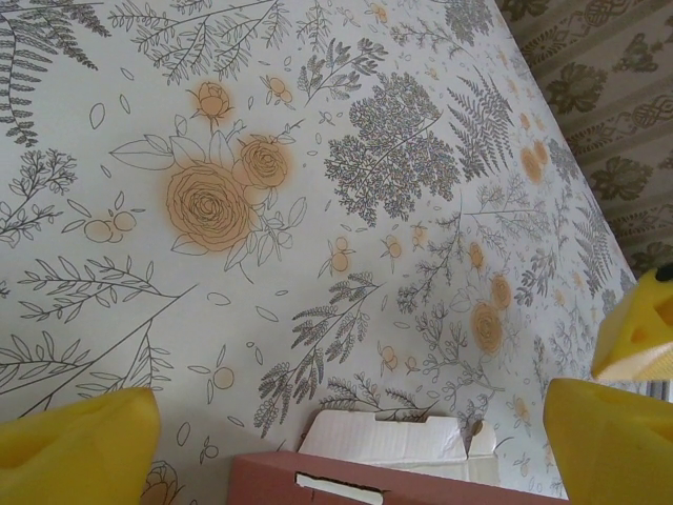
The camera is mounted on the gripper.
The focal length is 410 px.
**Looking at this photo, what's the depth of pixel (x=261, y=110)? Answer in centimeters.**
22.3 centimeters.

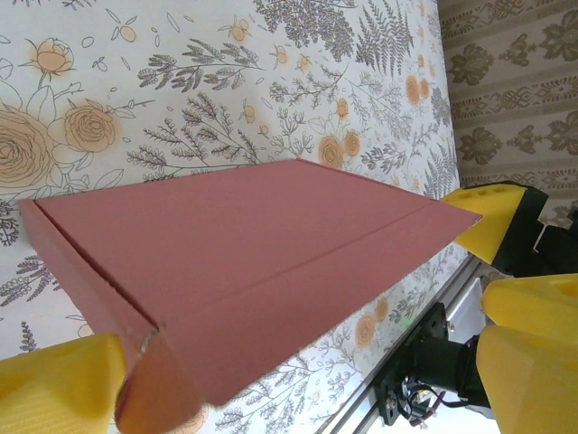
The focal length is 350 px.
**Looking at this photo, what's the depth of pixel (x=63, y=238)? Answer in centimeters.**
14.3 centimeters.

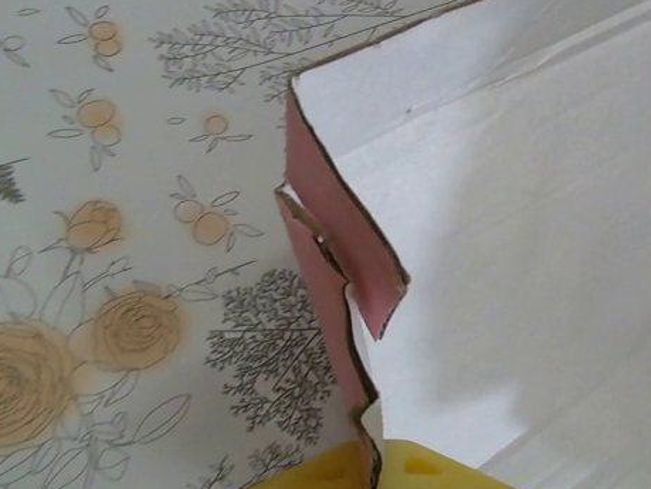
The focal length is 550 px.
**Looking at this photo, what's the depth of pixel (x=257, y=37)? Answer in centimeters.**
23.3 centimeters.

